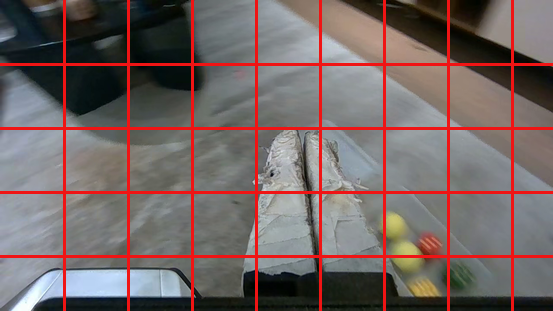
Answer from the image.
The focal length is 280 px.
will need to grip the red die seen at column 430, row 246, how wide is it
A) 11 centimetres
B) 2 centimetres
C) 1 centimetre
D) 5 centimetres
D) 5 centimetres
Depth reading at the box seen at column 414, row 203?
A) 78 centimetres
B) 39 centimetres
A) 78 centimetres
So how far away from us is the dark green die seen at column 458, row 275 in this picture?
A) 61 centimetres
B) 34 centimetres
A) 61 centimetres
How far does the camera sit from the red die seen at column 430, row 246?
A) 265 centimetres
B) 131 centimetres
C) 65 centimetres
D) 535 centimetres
C) 65 centimetres
